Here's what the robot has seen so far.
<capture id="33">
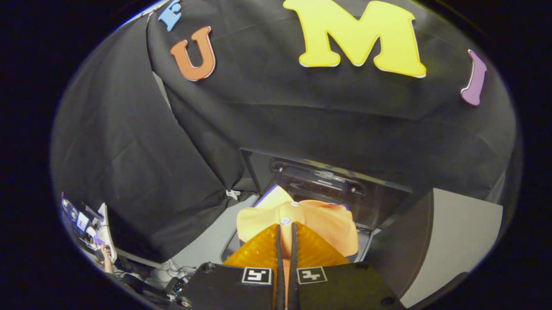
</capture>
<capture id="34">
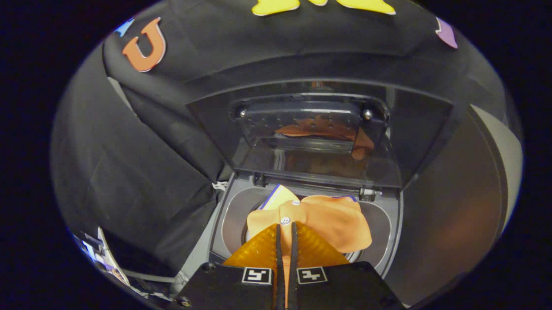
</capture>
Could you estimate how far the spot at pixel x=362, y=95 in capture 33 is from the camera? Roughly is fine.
40 centimetres
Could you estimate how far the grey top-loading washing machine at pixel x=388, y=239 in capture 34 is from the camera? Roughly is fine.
18 centimetres
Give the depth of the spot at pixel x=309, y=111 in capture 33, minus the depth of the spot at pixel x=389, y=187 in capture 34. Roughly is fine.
32 centimetres
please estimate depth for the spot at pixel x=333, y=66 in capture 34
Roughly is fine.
37 centimetres
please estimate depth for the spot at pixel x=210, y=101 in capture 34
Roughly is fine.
20 centimetres
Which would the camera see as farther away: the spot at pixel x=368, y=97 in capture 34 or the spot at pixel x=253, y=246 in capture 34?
the spot at pixel x=368, y=97 in capture 34
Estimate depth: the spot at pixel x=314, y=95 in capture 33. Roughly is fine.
48 centimetres
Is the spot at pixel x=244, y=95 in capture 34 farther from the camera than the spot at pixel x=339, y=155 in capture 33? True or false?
false
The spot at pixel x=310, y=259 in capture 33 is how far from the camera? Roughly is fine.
8 centimetres
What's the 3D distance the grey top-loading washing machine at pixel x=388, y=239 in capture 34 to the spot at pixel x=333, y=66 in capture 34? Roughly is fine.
50 centimetres
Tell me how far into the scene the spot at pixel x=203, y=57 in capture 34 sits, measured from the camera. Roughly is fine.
39 centimetres
